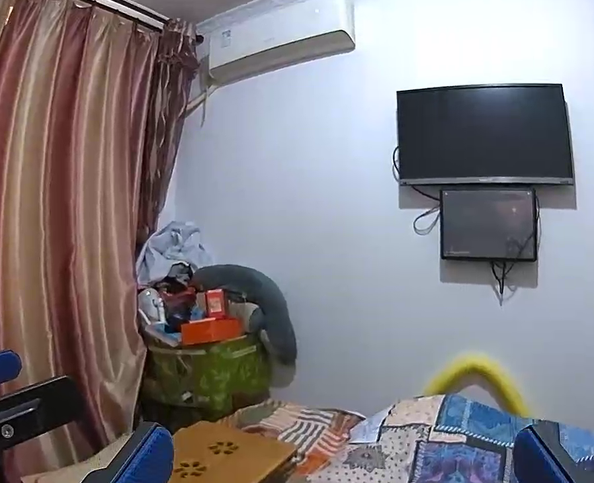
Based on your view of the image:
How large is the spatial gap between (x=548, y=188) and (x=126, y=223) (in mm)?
1897

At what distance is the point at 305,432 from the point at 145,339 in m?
0.987

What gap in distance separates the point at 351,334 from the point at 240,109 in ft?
4.342

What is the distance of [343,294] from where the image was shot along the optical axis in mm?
1795

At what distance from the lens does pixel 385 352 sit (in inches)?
66.31

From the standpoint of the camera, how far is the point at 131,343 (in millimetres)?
1744

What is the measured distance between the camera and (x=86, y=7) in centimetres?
167.6

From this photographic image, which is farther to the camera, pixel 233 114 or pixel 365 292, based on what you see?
pixel 233 114

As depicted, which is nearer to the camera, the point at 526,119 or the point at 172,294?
the point at 526,119

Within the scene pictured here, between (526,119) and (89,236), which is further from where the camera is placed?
(89,236)

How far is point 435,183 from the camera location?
1.569 metres

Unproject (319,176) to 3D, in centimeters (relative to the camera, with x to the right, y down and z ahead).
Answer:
(9.9, -30.2, 189.3)

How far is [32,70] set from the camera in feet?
4.663

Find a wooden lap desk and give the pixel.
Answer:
(215, 480)

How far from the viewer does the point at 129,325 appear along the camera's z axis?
177.1 centimetres

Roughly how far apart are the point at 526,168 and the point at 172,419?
1870mm

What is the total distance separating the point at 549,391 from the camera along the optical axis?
1332mm

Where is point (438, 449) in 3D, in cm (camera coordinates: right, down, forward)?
(29.3, 42.7, 73.3)
